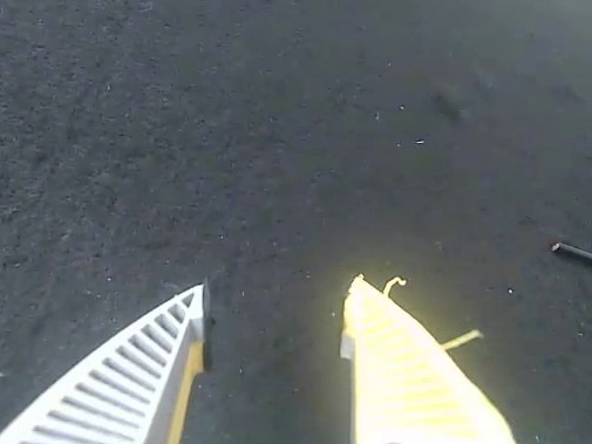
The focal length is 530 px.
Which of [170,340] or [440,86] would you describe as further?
[440,86]

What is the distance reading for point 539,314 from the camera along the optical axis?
229 mm

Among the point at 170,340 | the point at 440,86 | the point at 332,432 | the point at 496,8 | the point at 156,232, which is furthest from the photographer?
the point at 496,8

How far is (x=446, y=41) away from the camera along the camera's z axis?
32.1 centimetres

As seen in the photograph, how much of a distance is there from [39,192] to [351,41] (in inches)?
7.36

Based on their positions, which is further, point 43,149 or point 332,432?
point 43,149

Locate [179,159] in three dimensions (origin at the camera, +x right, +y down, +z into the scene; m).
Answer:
(-0.051, -0.027, 0.229)

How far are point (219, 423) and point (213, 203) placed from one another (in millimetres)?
87

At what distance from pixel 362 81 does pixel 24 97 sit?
16.7 cm

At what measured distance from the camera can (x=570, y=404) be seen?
0.210 m

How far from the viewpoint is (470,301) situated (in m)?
0.225

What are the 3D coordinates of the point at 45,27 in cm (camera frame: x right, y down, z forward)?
(-12.4, -9.6, 25.4)

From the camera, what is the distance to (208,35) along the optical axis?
277 mm

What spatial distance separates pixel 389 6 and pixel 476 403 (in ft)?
0.953

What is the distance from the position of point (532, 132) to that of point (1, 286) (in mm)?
262

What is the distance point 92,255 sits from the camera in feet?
0.645

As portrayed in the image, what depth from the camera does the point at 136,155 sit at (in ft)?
0.740

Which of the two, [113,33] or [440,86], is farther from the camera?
[440,86]

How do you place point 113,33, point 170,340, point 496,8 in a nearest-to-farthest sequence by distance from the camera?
point 170,340, point 113,33, point 496,8

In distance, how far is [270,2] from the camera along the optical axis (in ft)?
0.999

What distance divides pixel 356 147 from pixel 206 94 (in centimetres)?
7.7

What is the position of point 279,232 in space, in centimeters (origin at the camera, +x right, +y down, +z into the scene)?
(-0.7, 0.4, 22.2)

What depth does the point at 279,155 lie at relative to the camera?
0.800 feet
